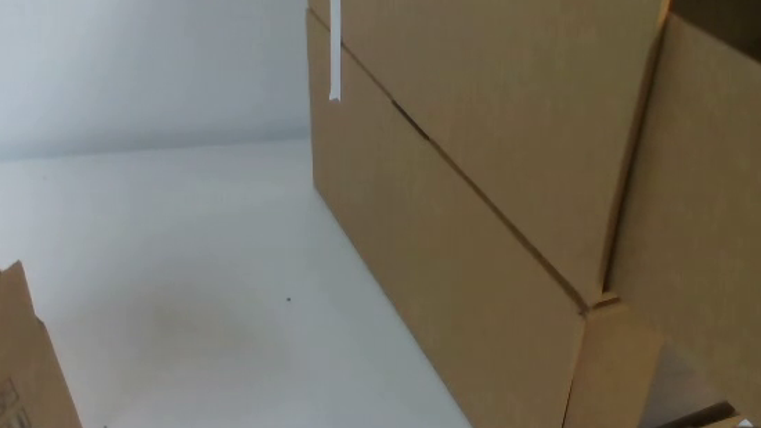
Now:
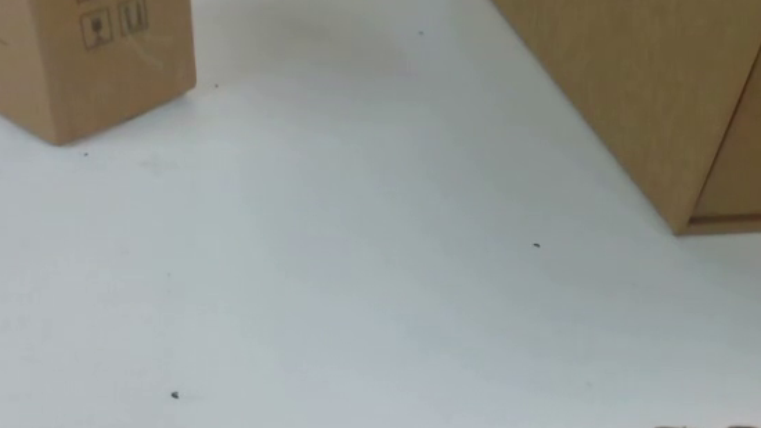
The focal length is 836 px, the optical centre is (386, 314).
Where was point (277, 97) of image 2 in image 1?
[163, 426]
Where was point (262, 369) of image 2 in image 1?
out of view
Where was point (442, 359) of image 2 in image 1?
out of view
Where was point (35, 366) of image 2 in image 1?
out of view
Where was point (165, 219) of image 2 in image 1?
out of view
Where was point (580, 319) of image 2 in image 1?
out of view
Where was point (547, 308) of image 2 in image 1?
out of view
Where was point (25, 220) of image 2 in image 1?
out of view
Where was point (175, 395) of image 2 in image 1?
out of view
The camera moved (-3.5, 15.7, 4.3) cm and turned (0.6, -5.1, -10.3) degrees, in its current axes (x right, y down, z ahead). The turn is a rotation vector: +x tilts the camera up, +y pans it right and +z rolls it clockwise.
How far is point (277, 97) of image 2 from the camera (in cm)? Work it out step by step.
Same point in image 1: (163, 426)
Lens distortion: small
With the camera's turn undone = (163, 426) rotated by (-0.6, 5.1, 10.3) degrees = (224, 398)
Shift in y = 398 - 97 = 301 px
Pixels from centre = 398 - 314 = 84 px
Depth = (focal length * move down - pixels from centre * move ahead) / shift = (836 * 15.7 - 84 * 4.3) / 301 = (13125.2 - 361.2) / 301 = 12764 / 301 = 42.4 cm
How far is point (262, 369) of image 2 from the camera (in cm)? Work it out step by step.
Same point in image 1: out of view, so can't triangulate
Depth by eye ~ 27.7 cm
